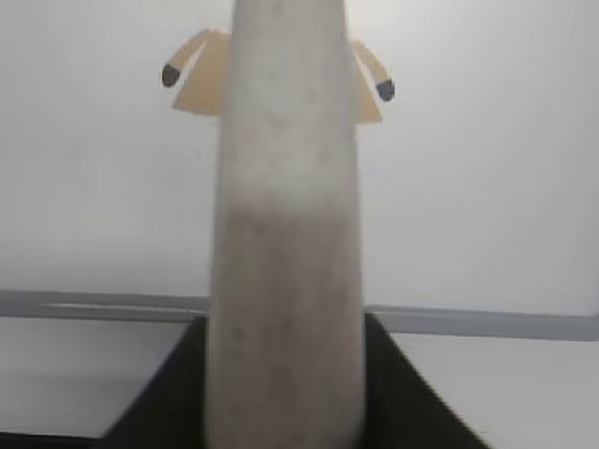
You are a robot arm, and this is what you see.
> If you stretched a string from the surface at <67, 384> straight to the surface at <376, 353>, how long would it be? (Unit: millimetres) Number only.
157
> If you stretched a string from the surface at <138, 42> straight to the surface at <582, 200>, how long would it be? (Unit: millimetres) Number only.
139
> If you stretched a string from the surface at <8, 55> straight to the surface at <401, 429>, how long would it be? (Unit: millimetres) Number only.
181
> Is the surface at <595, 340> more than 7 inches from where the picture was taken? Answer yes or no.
Yes.
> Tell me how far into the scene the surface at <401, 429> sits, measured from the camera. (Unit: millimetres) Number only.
85
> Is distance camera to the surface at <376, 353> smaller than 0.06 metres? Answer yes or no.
No.
